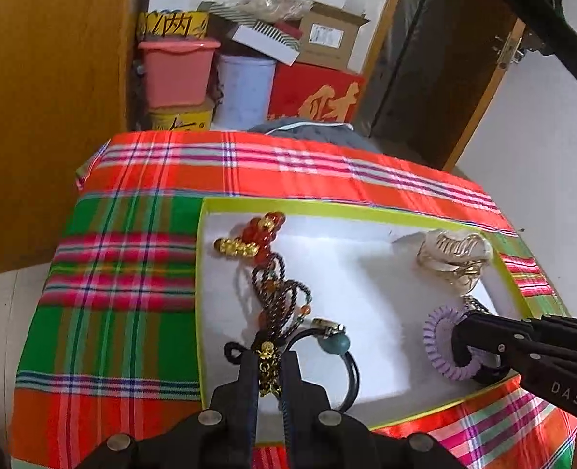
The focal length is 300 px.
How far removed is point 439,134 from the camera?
1.754m

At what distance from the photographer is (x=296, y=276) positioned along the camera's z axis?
19.9 cm

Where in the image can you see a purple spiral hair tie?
[437, 341]

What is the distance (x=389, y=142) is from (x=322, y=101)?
104.2 centimetres

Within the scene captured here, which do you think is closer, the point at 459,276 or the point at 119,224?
the point at 119,224

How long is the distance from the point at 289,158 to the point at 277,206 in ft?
0.417

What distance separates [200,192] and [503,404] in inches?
12.12

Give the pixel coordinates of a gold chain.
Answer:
(268, 370)

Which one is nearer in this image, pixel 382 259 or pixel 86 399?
pixel 86 399

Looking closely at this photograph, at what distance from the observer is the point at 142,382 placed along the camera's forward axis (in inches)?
4.84

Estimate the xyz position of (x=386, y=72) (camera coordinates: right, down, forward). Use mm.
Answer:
(588, -991, 1529)

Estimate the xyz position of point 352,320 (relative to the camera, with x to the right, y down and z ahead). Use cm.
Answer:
(4.2, 5.5, 18.4)

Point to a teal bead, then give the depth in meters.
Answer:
(335, 343), 0.157 meters

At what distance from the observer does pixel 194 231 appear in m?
0.209

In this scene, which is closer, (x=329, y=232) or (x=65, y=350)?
(x=65, y=350)

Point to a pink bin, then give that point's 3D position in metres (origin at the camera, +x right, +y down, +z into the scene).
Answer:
(176,73), at (-0.290, -0.451, 0.681)

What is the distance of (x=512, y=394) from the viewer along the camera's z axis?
6.65 inches

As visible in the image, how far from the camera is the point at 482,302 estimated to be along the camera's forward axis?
0.775ft

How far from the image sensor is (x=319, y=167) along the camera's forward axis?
0.317 m

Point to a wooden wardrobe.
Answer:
[9, 90]

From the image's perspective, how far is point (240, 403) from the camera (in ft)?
0.248
